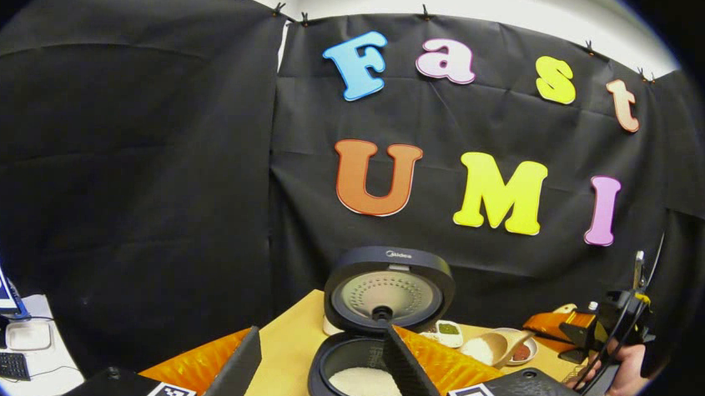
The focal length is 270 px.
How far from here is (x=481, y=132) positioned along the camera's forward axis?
81.1cm

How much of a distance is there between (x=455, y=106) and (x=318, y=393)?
96.8 cm

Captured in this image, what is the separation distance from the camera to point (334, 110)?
0.95m

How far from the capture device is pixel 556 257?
2.351 feet

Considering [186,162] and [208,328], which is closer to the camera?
[186,162]

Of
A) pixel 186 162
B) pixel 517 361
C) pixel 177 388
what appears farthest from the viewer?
pixel 186 162

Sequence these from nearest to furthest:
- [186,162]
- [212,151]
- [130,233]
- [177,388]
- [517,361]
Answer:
[177,388] → [517,361] → [130,233] → [186,162] → [212,151]

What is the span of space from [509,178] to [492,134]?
177 millimetres

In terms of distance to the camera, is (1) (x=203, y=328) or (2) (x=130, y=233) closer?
(2) (x=130, y=233)

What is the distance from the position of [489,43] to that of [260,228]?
1216mm

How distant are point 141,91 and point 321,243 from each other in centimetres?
84.2

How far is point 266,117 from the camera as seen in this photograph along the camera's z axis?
92.9 centimetres

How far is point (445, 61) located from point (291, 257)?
1.04 m

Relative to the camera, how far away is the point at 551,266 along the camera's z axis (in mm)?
720

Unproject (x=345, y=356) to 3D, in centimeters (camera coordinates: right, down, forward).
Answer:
(-0.7, 33.4, 41.5)

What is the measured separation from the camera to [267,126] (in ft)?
3.08

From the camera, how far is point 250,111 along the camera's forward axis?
2.830ft

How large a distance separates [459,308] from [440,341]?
0.906ft

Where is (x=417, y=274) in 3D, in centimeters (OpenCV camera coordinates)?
(9.3, 12.0, 35.2)

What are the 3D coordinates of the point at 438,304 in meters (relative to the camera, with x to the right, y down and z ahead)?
(0.146, 0.197, 0.393)

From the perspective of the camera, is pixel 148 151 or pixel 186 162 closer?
pixel 148 151

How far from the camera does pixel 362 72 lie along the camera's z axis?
0.91 m

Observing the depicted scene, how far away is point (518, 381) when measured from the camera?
0.06 meters
